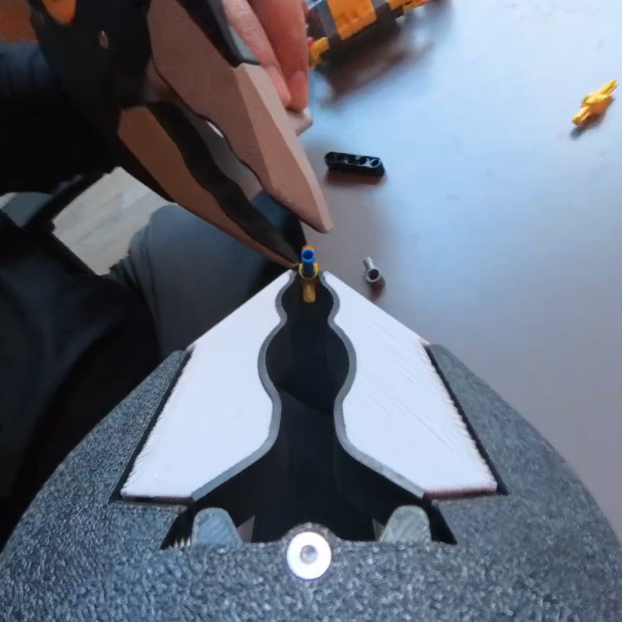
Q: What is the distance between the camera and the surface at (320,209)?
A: 5.9 inches or so.
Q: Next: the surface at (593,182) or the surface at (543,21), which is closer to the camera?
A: The surface at (593,182), by the look of it.
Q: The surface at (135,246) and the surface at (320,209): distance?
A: 15.6 inches
